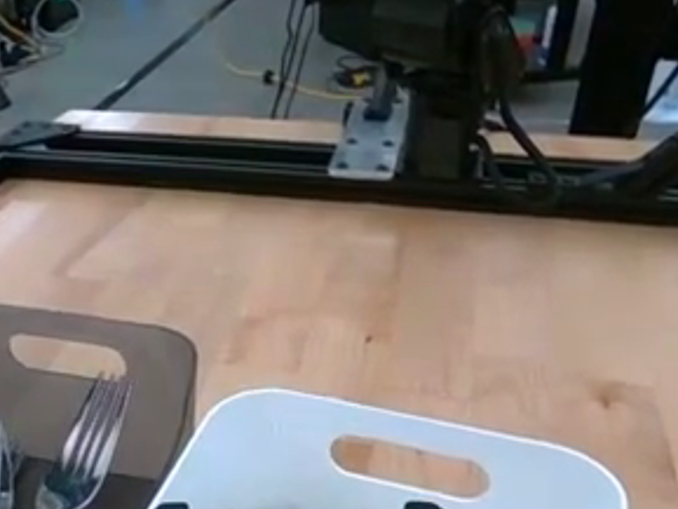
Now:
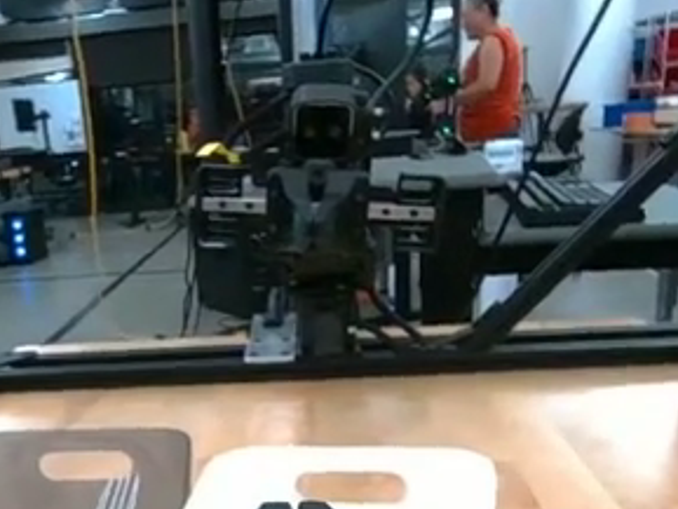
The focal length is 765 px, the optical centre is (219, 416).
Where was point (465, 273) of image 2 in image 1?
[648, 58]
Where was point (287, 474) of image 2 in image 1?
[321, 433]
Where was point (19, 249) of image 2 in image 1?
out of view
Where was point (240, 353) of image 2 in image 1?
[327, 158]
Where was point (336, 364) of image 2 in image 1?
[446, 191]
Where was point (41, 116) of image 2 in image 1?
out of view
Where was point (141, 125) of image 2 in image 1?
out of view
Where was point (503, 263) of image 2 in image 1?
out of view
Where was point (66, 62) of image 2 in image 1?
out of view
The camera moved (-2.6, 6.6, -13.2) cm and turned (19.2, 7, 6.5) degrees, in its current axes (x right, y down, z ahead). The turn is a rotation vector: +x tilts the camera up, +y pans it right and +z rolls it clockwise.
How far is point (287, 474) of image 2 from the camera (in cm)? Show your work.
In image 1: (321, 433)
Lens distortion: small
Corrected for the turn = (321, 433) rotated by (-19.2, -7, -6.5) degrees = (246, 693)
Parallax in y = 693 - 474 = 219 px
Pixels from centre = 693 - 416 = 277 px
Depth = (focal length · move down - pixels from centre · move ahead) / parallax = (765 · 6.6 - 277 · (-13.2)) / 219 = (5049 - (-3656.4)) / 219 = 8705.4 / 219 = 39.8 cm
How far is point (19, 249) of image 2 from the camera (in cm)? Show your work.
In image 1: out of view, so can't triangulate
Estimated depth ≈ 503.5 cm
